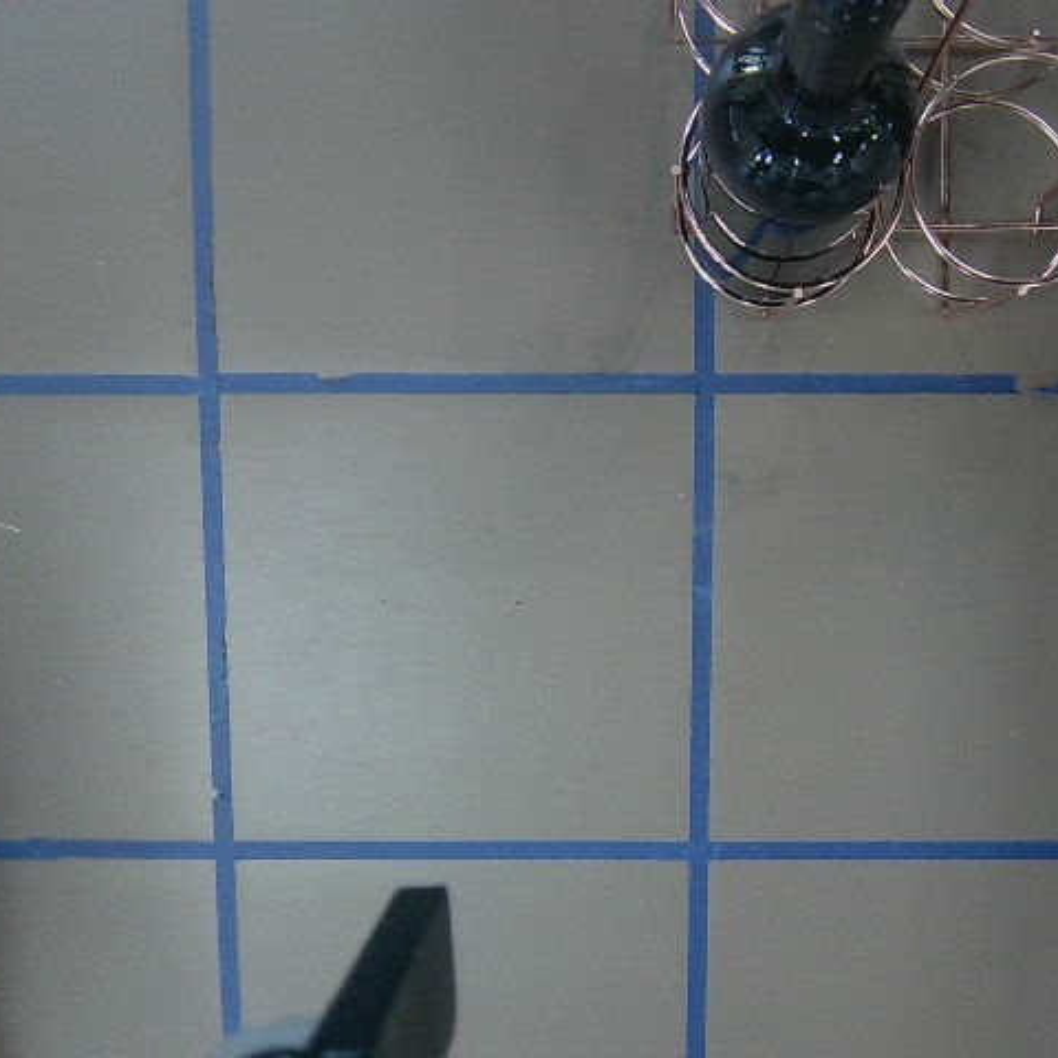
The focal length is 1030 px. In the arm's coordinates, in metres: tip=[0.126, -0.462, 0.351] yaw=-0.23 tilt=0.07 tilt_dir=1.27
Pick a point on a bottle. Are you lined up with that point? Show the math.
Bottle: at (810, 98)
Going straight down, the gripper lands at: (702, 616)
Error right in the picture ~ 0.032 m
Error up in the picture ~ 0.182 m
Picture right, in the arm's axes = (cos(yaw), sin(yaw)) = (cos(-0.23), sin(-0.23)) = (0.974, -0.228)
Picture up, in the arm's axes = (-sin(yaw), cos(yaw)) = (0.228, 0.974)
Move = error right * picture right + error up * picture up = 0.032 * (0.974, -0.228) + 0.182 * (0.228, 0.974) = (0.073, 0.170) m
New position = tip + move = (0.126, -0.462) + (0.073, 0.170) = (0.199, -0.292) m
Length of the move = sqrt(0.073**2 + 0.170**2) = 0.185 m
Lined up (within 0.02 m)? 0.185 >= 0.02, so no
